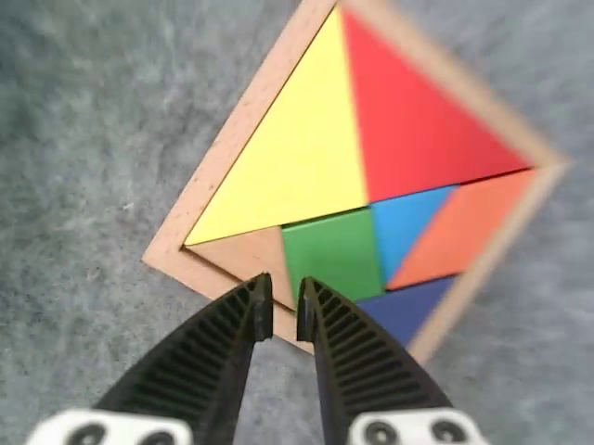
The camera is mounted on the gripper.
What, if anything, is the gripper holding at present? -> Nothing visible
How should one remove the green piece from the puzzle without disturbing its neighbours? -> Lift it straight up slowly and gently, keeping the adjoining pieces in place.
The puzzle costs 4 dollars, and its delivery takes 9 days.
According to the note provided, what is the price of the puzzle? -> The puzzle is priced at 4 dollars.
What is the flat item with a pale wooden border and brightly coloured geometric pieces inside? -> A tangram puzzle
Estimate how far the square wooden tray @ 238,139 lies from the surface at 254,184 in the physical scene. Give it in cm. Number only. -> 1.9
